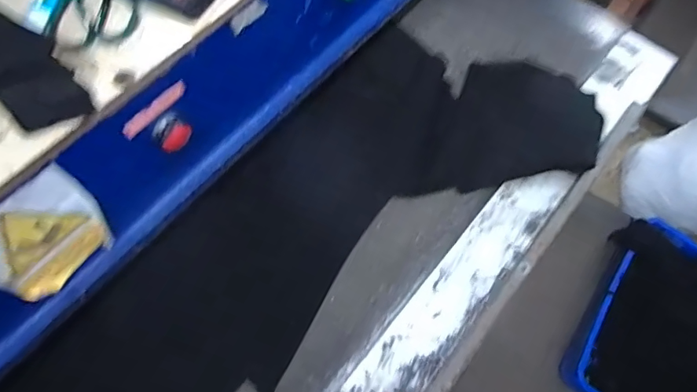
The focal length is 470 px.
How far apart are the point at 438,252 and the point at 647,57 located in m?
0.614

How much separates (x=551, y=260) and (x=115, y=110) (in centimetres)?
131.6

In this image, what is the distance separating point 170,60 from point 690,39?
2513 mm

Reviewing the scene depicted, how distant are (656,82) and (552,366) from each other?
0.931 meters

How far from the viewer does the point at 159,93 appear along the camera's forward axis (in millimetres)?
536

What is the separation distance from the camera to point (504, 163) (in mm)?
794

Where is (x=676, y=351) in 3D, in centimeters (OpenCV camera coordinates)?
(106.4, 50.3, 152.6)

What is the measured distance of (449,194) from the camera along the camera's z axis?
76.8 cm

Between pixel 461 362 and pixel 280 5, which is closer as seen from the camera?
pixel 280 5

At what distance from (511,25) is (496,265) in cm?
49.0

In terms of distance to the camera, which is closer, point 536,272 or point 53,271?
point 53,271

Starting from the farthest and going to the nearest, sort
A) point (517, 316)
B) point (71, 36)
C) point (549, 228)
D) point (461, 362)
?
point (517, 316), point (549, 228), point (461, 362), point (71, 36)

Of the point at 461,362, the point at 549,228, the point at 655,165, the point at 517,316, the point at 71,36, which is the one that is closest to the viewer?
the point at 71,36

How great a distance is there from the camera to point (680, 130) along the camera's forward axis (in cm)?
169.1

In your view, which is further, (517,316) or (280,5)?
(517,316)

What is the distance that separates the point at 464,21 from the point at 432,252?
48.4 centimetres

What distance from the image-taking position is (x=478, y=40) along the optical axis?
2.930 feet

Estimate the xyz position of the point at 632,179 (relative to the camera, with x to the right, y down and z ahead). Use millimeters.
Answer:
(1093, -64, 1788)

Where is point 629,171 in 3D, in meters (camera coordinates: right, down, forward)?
(1.091, -0.096, 1.804)

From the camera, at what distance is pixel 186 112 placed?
0.590m

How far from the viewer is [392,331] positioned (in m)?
0.718

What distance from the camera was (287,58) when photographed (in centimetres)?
69.3

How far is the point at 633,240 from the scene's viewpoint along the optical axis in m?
1.542
